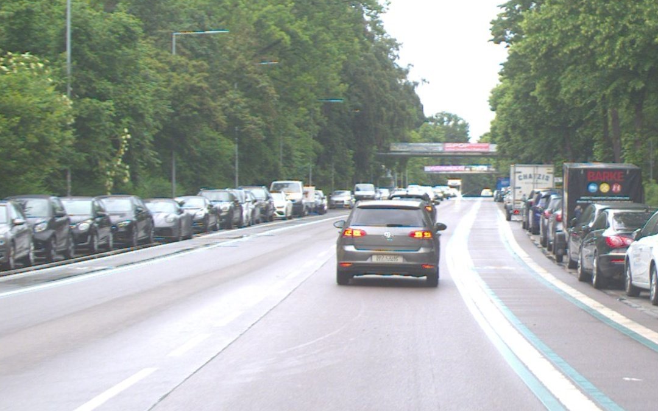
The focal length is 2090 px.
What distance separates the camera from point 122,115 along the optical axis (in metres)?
67.4

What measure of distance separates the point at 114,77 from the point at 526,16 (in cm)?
1727

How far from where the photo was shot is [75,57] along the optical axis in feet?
227

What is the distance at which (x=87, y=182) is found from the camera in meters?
67.7

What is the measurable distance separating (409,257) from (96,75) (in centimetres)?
3640

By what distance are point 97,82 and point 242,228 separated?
841 centimetres

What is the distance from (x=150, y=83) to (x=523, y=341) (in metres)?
49.0

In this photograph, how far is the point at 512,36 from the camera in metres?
79.1

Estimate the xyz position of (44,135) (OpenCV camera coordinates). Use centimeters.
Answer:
(-807, -198, 5939)

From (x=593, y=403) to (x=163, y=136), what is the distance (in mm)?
63494

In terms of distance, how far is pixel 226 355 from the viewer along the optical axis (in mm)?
19837

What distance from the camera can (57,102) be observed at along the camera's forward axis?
60.2 meters

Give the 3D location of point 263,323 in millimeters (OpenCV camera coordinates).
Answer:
(-775, 1389, 24819)

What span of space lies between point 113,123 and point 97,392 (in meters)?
51.3

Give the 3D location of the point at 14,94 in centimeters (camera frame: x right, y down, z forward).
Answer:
(-894, -314, 5969)

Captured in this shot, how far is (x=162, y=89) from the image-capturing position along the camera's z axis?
7066 cm

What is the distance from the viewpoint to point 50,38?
71124 mm

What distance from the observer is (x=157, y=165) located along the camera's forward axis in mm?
79944
